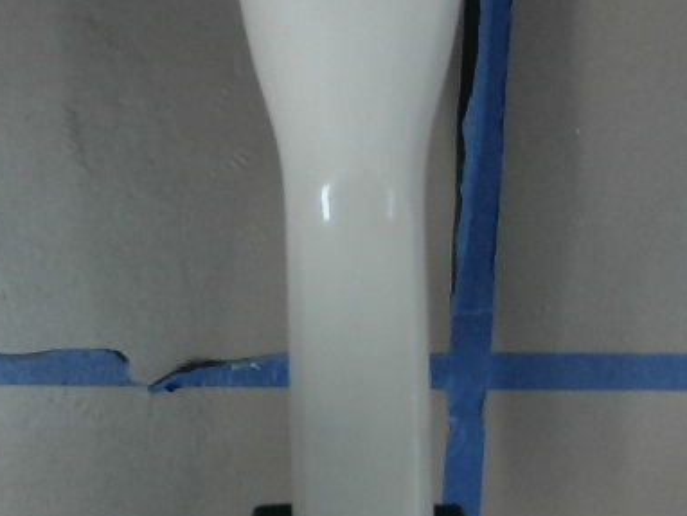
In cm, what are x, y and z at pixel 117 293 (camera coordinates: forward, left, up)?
(19.8, 5.4, -0.9)

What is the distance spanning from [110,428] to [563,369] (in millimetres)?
113

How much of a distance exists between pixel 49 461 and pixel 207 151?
0.299ft

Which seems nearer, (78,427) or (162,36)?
(162,36)

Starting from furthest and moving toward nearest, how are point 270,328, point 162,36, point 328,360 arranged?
point 270,328
point 162,36
point 328,360

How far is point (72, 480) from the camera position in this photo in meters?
0.212

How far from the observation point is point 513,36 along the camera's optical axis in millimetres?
183

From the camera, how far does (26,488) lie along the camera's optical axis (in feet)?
0.697

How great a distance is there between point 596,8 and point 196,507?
6.05 inches

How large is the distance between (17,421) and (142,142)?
0.261 ft

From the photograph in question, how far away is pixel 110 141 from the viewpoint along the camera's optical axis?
0.615 feet

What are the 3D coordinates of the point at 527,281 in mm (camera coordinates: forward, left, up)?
(200, -43, -6)

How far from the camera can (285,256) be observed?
19.6 centimetres

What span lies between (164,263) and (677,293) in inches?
4.77

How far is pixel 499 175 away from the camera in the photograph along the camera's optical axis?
0.192m

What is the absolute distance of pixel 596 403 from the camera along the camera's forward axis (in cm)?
20.9

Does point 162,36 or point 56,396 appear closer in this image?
point 162,36

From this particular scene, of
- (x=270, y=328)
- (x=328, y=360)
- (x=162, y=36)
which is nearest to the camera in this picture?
(x=328, y=360)

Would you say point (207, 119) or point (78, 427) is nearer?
point (207, 119)

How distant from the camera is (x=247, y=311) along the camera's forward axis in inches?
7.88

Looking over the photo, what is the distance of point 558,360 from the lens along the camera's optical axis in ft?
0.675

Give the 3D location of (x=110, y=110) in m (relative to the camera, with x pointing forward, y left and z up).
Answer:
(0.186, 0.052, 0.033)

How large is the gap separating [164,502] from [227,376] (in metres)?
0.040
